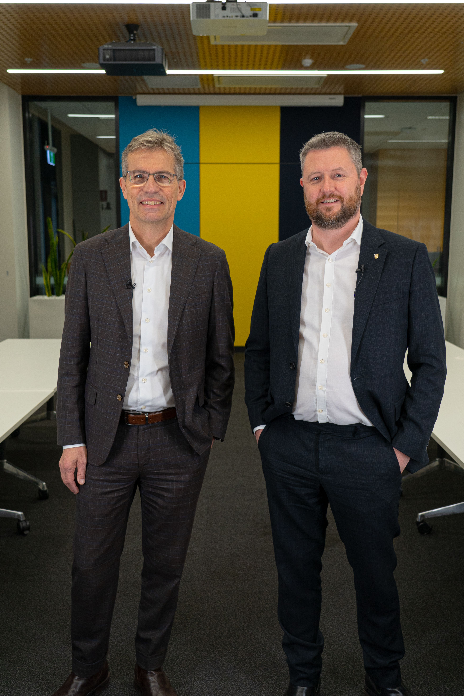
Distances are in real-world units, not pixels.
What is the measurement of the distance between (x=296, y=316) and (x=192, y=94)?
6251mm

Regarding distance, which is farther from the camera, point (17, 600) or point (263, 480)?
point (263, 480)

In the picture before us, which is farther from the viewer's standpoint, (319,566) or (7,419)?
(7,419)

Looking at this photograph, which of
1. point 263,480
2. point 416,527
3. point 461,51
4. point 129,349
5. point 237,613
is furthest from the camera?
point 461,51

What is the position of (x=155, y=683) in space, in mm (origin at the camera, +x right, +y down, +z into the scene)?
(-246, 1084, 1931)

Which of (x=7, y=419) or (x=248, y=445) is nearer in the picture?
(x=7, y=419)

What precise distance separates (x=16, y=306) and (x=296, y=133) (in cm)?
413

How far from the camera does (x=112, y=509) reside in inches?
71.7

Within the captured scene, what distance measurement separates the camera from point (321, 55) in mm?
5504

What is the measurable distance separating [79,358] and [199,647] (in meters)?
1.23

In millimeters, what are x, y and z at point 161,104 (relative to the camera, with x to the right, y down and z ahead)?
(-871, -3026, 7273)

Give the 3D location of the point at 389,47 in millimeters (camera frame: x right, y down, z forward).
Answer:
(1425, -2715, 5266)

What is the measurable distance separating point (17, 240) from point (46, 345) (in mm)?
3175

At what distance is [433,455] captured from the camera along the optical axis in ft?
13.9

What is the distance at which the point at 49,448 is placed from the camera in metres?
4.44

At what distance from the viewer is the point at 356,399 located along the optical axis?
169cm

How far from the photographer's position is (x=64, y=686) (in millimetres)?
1906

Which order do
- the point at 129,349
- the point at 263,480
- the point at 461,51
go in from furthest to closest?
the point at 461,51 → the point at 263,480 → the point at 129,349

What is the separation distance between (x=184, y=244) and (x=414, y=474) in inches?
97.6

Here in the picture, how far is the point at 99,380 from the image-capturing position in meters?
1.78

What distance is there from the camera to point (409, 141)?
742 cm

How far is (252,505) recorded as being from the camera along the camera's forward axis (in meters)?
3.46

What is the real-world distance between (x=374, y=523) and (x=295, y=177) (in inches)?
252
